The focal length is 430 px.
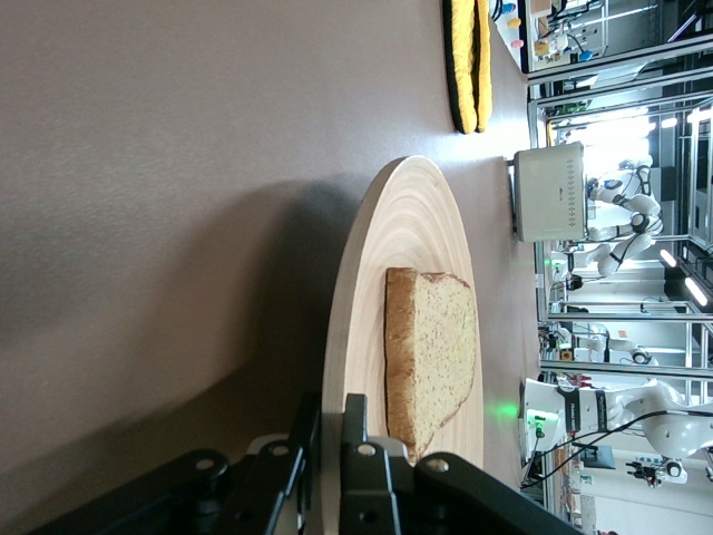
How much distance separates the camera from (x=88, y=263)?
0.13 metres

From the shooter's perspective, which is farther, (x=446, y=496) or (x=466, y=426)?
(x=466, y=426)

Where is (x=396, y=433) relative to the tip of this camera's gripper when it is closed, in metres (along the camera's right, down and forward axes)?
(0.030, 0.026, 0.074)

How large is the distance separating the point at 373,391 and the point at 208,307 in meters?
0.10

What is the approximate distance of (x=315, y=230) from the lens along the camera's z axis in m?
0.26

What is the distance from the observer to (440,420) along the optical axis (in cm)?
27.0

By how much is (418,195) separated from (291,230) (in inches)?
3.49

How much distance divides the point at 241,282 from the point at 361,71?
21.1 centimetres

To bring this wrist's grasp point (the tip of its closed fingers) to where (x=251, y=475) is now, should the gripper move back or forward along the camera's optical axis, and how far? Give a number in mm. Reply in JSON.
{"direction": "back", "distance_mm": 60}

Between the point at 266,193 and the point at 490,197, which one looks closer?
the point at 266,193

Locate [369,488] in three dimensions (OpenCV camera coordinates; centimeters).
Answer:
(0.2, 5.0, 9.8)

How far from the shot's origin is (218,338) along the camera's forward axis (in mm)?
183

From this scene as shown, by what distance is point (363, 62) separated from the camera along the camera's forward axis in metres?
0.33

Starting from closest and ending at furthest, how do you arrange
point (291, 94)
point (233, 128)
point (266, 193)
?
point (233, 128) < point (266, 193) < point (291, 94)

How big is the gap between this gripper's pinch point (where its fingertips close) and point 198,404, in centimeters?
5.5

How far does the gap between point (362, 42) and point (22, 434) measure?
1.057ft

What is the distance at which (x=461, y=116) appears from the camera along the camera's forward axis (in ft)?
1.88

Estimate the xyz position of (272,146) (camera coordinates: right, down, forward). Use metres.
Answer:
(-0.045, -0.065, 0.223)

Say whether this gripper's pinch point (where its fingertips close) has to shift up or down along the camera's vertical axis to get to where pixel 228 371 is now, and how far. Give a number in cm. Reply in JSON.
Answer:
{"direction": "up", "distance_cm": 1.9}

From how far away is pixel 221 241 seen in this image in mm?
187

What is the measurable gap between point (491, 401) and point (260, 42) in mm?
708

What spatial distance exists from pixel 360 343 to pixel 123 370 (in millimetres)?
106

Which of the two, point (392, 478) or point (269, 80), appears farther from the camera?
point (269, 80)

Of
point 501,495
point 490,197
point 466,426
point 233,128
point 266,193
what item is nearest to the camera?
point 501,495

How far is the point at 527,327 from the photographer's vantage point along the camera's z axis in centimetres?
138.6

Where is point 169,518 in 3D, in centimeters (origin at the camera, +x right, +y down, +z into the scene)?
(-4.4, 5.7, 10.0)

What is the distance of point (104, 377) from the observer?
0.14 meters
